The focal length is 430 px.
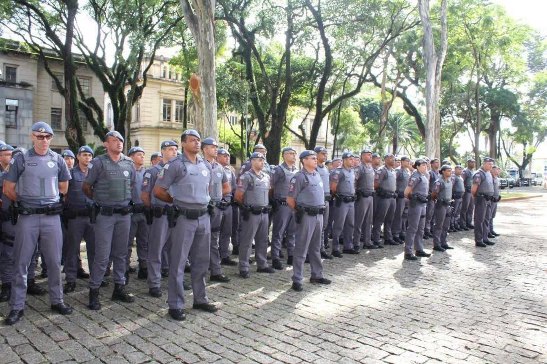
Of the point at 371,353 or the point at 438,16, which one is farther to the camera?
the point at 438,16

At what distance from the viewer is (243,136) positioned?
34.1 meters

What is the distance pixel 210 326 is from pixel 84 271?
130 inches

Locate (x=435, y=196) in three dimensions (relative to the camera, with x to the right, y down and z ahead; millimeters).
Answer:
(3524, 307, 9375)

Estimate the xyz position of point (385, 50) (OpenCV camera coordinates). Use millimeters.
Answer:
(5877, -6918, 22641)

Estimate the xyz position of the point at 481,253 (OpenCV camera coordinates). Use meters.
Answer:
(4.36, 1.51, 9.06)

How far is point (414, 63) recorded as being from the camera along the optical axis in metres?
23.2

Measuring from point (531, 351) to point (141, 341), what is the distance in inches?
148

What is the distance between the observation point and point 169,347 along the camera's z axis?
4.07 meters

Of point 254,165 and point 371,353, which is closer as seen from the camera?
point 371,353

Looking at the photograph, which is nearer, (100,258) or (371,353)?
(371,353)

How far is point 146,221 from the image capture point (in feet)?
22.5

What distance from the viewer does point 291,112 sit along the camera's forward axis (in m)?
32.8

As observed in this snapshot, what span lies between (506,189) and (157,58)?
116 feet

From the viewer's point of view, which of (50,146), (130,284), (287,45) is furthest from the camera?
(50,146)

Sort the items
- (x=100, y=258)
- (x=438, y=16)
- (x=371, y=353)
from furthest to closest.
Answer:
1. (x=438, y=16)
2. (x=100, y=258)
3. (x=371, y=353)

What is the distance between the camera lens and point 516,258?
866 centimetres

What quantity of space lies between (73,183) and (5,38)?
16582 mm

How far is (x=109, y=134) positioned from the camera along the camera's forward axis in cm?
545

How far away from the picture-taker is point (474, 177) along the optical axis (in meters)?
10.4

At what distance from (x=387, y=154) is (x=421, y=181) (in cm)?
157

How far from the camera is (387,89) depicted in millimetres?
25547

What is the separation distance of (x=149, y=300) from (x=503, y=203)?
22.2 metres
